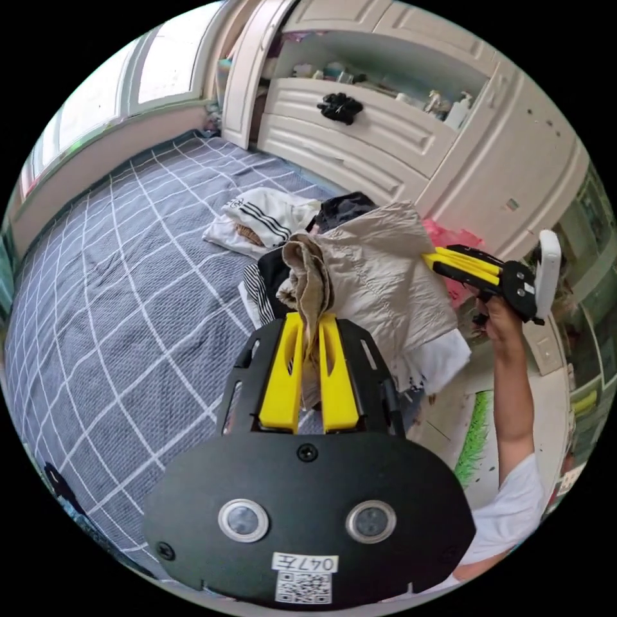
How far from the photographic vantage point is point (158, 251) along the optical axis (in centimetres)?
39.9

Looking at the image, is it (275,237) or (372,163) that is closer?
(275,237)

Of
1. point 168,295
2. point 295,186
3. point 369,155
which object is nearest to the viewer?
point 168,295

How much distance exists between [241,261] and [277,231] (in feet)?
0.40

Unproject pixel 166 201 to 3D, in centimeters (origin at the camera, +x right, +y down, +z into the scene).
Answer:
(-59.1, -45.3, 50.0)

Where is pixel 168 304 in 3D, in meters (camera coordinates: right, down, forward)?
(-0.341, -0.022, 0.350)

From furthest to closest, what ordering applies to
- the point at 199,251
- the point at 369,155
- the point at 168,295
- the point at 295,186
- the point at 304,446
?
the point at 295,186 > the point at 369,155 > the point at 199,251 > the point at 168,295 > the point at 304,446

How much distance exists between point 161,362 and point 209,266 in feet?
0.86

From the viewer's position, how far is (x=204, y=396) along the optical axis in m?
0.29

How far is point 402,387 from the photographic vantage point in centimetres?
38.2

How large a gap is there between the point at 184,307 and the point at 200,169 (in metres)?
0.83

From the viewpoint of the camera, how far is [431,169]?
43.9cm

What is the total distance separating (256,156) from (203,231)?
70.0 cm

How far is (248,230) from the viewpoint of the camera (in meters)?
0.45

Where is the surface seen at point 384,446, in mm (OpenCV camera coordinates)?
(23, 43, 47)

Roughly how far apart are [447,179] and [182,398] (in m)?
0.98

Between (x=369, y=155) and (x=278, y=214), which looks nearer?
(x=278, y=214)

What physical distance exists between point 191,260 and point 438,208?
859 mm

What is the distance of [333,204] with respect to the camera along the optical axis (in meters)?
0.44

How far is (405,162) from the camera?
0.48m

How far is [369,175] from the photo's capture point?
1.970 feet

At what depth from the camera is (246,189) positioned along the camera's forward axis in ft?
2.00

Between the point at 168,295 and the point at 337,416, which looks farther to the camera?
the point at 168,295
